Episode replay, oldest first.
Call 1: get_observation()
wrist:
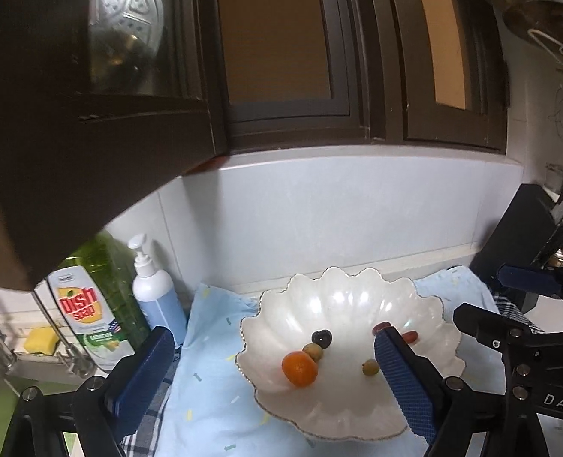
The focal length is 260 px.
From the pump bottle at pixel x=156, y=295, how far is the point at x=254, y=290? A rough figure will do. 164 millimetres
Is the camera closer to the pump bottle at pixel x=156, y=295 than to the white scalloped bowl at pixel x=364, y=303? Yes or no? yes
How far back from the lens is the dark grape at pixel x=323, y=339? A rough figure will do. 333 millimetres
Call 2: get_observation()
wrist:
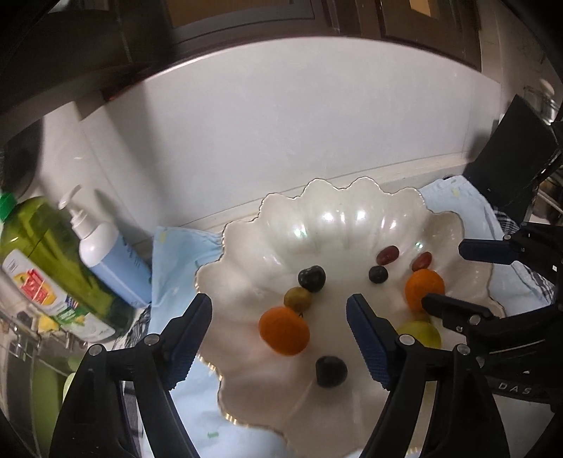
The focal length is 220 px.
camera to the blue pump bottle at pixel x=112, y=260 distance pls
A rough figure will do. 187 millimetres
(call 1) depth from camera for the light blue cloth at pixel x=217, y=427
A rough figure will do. 235 millimetres
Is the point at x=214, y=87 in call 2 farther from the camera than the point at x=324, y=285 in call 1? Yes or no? no
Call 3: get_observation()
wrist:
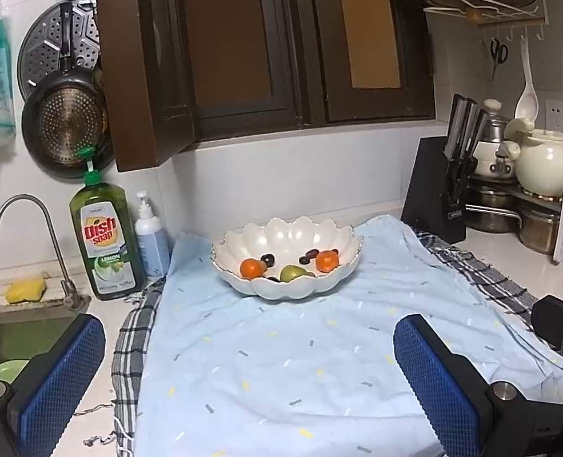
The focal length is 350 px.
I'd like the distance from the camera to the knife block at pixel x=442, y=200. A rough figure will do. 708 millimetres
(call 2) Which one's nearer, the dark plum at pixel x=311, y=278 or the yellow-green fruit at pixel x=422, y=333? the yellow-green fruit
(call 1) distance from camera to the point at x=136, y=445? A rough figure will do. 197 millimetres
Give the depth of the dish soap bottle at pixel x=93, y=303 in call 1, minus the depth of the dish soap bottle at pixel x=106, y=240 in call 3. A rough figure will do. -333 millimetres
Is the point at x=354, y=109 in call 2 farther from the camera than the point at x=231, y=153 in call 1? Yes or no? no
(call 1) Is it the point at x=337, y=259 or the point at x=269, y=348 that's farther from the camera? the point at x=337, y=259
